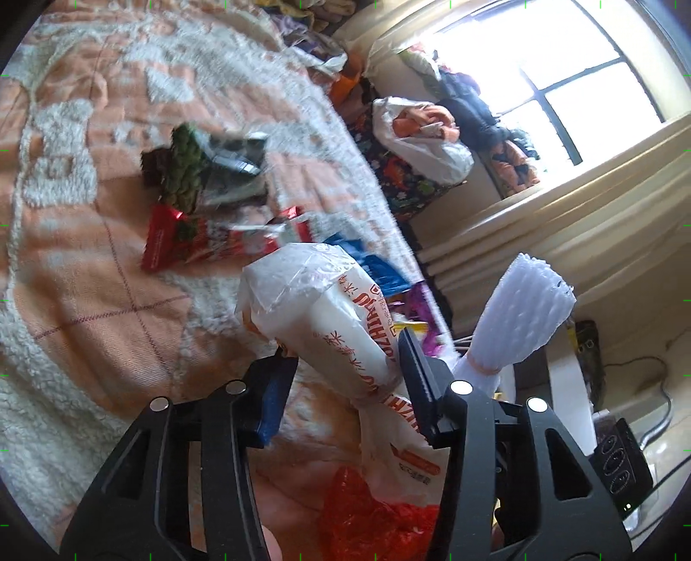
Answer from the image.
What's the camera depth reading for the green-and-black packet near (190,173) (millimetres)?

107 mm

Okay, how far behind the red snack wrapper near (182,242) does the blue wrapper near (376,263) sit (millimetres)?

103 mm

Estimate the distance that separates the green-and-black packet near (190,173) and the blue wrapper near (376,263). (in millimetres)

145 mm

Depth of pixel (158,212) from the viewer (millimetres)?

93 mm

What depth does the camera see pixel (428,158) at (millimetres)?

889 mm

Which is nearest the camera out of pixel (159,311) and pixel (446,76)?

Pixel (159,311)

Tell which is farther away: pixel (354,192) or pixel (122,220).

Pixel (354,192)

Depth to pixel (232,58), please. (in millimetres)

211 mm

